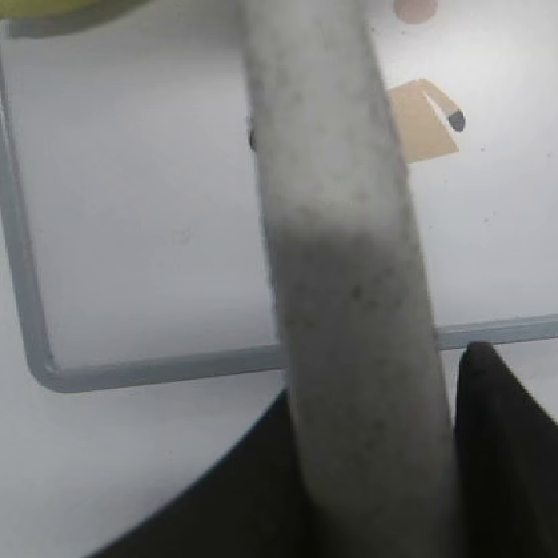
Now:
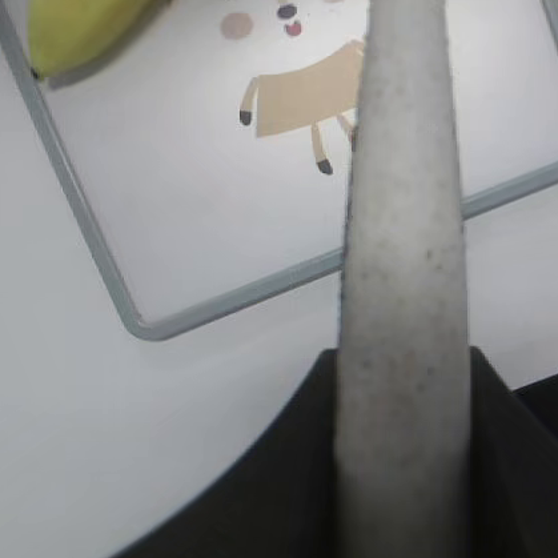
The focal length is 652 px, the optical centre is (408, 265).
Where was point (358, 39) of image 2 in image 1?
[428, 79]
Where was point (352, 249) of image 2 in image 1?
moved
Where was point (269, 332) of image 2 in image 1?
[216, 417]
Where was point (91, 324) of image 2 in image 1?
out of view
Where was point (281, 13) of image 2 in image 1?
hidden
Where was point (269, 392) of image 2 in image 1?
hidden
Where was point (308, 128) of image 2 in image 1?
hidden
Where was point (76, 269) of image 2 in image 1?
out of view
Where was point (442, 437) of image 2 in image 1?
moved
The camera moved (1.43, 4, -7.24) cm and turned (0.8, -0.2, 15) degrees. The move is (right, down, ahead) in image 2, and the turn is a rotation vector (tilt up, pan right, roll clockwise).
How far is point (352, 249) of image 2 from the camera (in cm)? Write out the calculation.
Match in image 1: it moved, so can't triangulate
Estimated depth ≈ 9.3 cm
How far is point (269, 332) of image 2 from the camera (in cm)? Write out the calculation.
Match in image 1: (216, 417)
Lens distortion: small
With the camera's turn undone = (216, 417) rotated by (-0.8, 0.2, -15) degrees = (265, 471)
Parallax in y = 471 − 332 = 139 px
Pixels from centre = 471 − 265 = 206 px
Depth = (focal length × move down − pixels from centre × move ahead) ÷ parallax = (652 × 4 − 206 × (-7.24)) ÷ 139 = (2608 − (-1491.44)) ÷ 139 = 4099.44 ÷ 139 = 29.5 cm
